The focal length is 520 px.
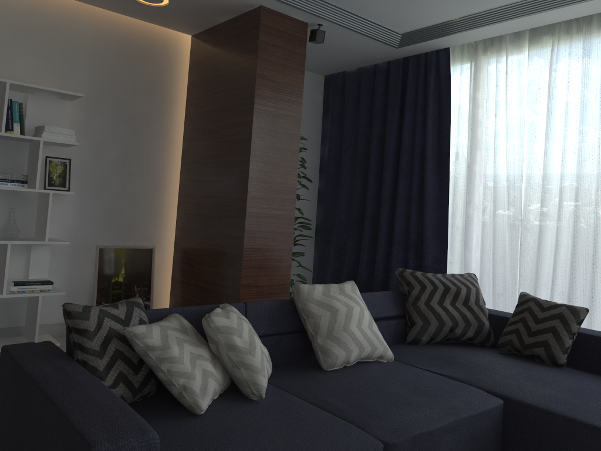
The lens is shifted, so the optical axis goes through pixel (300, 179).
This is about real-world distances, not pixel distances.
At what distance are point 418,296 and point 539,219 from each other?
4.13 ft

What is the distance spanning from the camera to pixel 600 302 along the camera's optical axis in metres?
3.46

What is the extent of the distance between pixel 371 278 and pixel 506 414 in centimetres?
259

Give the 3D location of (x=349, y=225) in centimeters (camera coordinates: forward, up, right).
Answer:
(516, -46, 49)

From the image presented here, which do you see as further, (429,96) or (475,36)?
(429,96)

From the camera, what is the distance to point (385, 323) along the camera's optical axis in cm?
314

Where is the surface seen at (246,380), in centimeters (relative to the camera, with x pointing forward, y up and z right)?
(203, -79, -21)

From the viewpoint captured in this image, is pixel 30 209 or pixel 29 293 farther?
pixel 30 209

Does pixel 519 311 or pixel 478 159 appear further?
pixel 478 159

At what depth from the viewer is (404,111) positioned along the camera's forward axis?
4.71 metres

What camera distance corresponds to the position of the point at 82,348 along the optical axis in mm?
1800

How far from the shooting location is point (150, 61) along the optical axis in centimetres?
445

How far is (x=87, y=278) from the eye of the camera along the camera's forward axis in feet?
13.5

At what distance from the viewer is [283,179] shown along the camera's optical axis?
12.8 feet

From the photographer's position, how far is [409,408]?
82.3 inches

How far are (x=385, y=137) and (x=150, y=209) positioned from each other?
222 cm

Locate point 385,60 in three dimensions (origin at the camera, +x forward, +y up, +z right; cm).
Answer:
(490, 112, 80)

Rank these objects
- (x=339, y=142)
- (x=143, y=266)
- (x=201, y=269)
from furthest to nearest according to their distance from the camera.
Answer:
(x=339, y=142)
(x=143, y=266)
(x=201, y=269)

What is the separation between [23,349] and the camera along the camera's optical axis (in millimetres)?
1887

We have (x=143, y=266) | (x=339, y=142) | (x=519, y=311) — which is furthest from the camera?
(x=339, y=142)

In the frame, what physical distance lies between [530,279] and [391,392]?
2081 mm

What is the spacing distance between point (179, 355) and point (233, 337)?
242 millimetres

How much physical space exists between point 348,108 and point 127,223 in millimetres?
2410
